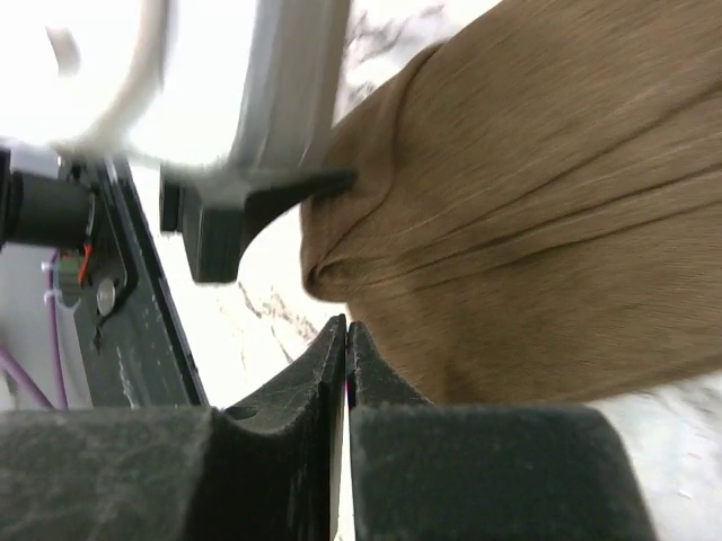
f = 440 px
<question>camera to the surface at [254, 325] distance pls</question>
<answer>The photo places the surface at [254, 325] at a depth of 26.1cm.</answer>
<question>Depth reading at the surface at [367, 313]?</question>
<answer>Relative to the camera, the surface at [367, 313] sits at a depth of 20.1cm.</answer>
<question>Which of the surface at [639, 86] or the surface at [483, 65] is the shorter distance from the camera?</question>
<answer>Depth-wise, of the surface at [639, 86] and the surface at [483, 65], the nearer is the surface at [639, 86].</answer>
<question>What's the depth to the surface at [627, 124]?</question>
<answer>The estimated depth of the surface at [627, 124] from the camera is 13.9cm.</answer>
